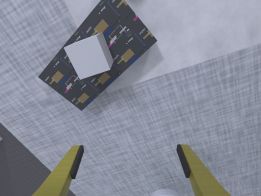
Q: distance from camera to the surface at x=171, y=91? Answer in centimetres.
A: 32 centimetres
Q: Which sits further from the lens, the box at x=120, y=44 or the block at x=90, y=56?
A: The box
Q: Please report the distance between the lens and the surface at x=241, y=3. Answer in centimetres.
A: 24 centimetres
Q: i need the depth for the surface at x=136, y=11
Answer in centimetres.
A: 25 centimetres
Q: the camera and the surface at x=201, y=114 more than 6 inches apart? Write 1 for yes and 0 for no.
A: 1
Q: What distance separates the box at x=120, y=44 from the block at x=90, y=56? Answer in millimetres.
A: 58 millimetres
